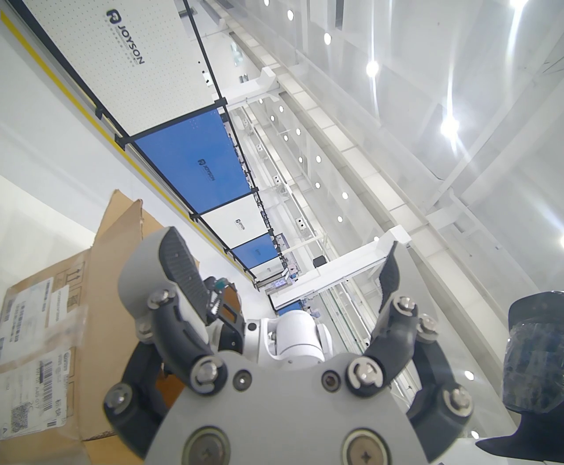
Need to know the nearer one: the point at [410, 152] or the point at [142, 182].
point at [142, 182]
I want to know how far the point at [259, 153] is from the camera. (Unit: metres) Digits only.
8.14
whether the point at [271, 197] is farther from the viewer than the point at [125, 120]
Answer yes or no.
yes
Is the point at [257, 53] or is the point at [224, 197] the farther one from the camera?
point at [257, 53]
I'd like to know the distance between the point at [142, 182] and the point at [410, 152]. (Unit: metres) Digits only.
5.49
